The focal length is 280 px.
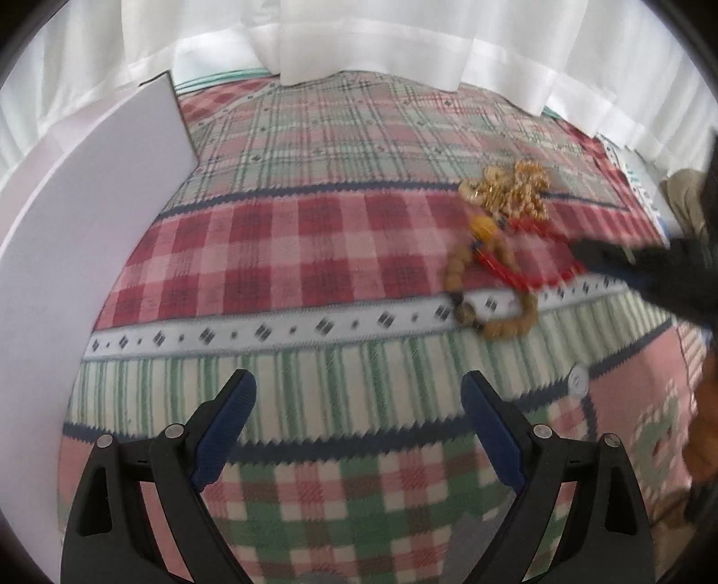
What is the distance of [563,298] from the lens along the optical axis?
6.17 inches

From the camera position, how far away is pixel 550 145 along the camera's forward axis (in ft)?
0.839

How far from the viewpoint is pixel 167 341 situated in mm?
130

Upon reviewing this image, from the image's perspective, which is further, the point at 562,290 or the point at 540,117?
the point at 540,117

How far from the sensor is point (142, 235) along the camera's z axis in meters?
0.161

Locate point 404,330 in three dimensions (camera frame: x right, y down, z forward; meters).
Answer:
(0.025, 0.017, 0.143)

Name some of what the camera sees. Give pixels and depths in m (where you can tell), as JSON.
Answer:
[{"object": "brown wooden bead bracelet", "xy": [502, 325]}, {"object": "red bead bracelet", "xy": [507, 272]}, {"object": "white box", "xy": [80, 215]}, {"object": "plaid cloth", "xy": [292, 251], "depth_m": 0.160}]

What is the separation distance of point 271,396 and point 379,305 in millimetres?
73

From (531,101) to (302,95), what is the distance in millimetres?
326

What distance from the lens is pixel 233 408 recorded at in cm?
8.6

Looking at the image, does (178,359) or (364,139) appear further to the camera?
(364,139)

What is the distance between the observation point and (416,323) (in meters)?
0.145

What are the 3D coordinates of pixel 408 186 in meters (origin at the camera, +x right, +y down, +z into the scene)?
(0.038, -0.081, 0.191)

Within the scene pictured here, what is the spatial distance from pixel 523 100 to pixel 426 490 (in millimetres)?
476

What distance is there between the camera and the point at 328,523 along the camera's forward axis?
9.8cm

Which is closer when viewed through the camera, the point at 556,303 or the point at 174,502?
the point at 174,502

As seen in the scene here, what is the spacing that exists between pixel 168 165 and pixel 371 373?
0.209 metres

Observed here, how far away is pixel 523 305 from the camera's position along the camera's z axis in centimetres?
15.1
